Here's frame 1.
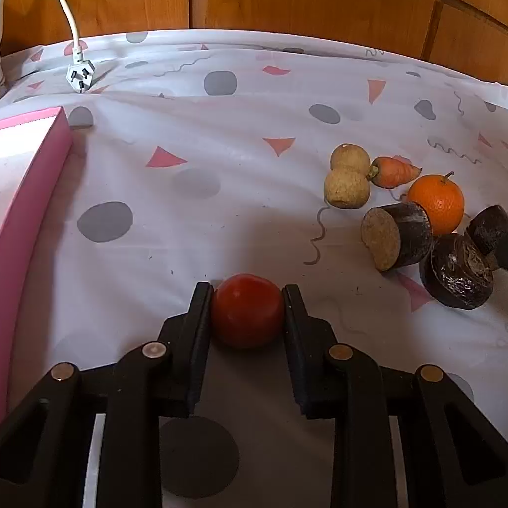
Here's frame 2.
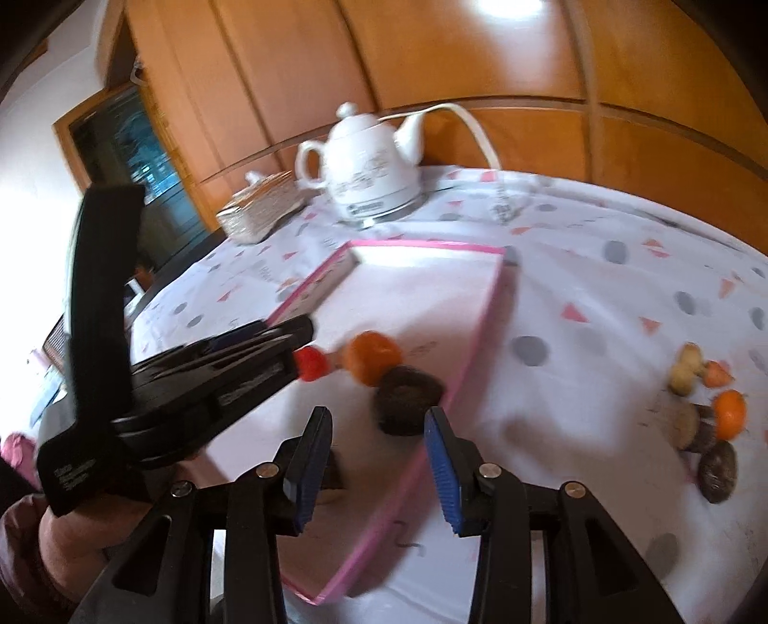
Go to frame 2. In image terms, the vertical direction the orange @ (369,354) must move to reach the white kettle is up.
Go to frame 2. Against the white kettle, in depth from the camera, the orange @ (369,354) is closer.
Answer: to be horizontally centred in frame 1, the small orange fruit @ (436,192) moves left.
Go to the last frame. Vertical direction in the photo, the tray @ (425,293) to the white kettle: up.
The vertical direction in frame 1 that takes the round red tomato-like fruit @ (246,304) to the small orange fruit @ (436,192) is up.
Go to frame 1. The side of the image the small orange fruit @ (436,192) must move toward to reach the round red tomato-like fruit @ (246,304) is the left.
